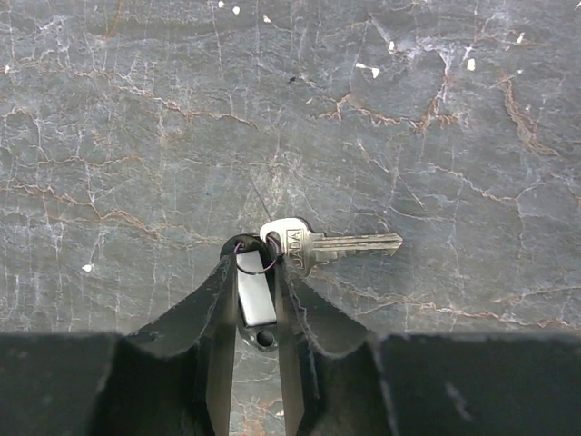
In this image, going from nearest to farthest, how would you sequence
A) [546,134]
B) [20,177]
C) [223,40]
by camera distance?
[546,134], [223,40], [20,177]

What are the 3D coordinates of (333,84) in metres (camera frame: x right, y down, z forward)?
(0.016, -0.050, 0.148)

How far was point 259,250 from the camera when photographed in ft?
0.514

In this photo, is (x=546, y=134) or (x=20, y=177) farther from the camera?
(x=20, y=177)

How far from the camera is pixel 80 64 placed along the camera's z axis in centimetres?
17.2

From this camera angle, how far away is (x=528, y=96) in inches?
5.29

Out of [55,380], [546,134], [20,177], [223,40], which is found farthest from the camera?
[20,177]

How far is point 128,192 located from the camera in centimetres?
17.1

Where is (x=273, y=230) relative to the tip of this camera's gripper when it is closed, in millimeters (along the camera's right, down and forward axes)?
(6, -12, 7)

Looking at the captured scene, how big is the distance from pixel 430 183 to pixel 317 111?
4.9cm

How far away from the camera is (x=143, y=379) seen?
0.128ft

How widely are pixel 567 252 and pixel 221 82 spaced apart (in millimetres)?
138

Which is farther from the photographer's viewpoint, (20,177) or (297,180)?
(20,177)

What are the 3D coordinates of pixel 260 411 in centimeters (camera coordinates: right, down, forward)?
(-1.3, 8.1, 16.3)

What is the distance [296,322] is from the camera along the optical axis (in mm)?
86

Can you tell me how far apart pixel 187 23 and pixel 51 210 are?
0.355 ft

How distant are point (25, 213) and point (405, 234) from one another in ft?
0.582

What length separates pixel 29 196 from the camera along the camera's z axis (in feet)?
0.602

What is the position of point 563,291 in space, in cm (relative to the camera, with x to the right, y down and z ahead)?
(9.0, 2.4, 13.6)

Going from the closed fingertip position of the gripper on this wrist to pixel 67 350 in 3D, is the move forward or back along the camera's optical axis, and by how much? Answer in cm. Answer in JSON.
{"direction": "back", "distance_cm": 11.7}

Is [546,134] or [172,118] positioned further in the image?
[172,118]

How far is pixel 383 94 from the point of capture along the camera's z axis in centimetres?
14.4

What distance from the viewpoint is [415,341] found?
3.5 cm

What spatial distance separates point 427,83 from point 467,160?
30 mm

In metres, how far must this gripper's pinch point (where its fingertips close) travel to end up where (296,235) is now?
0.019

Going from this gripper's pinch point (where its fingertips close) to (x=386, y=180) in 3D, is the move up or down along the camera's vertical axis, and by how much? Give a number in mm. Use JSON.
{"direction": "up", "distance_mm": 31}

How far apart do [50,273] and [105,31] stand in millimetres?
117
